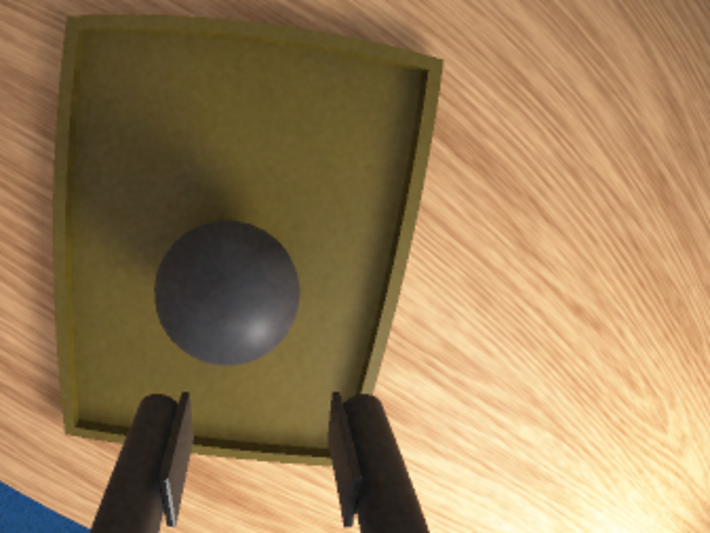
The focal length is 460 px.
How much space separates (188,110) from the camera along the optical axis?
0.676 ft

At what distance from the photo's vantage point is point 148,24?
18.1cm

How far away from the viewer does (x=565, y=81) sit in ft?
0.81

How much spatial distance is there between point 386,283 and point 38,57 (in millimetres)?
222

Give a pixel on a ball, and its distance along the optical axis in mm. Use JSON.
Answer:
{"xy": [226, 293], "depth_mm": 170}

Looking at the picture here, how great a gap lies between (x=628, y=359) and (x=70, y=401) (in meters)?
0.40

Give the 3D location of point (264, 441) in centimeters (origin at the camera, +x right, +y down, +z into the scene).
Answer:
(-5.4, 11.0, 26.9)

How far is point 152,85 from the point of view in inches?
7.81

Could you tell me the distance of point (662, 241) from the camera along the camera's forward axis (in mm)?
295

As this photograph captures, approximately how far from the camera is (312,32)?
0.657 feet

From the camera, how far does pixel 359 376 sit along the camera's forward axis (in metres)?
0.27

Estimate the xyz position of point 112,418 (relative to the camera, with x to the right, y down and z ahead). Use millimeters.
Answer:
(-148, 93, 243)

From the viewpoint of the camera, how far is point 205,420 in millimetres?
256

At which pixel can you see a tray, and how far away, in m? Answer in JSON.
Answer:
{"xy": [245, 154], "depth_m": 0.219}

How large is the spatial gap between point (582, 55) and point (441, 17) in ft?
0.31
